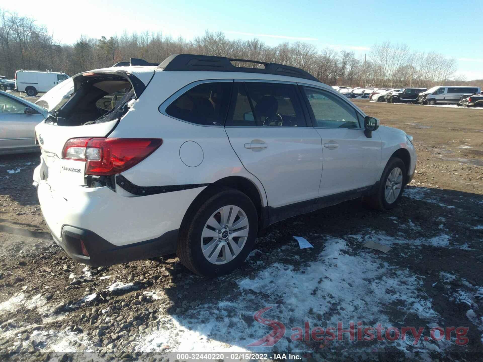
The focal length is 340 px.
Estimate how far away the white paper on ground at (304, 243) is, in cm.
393.4
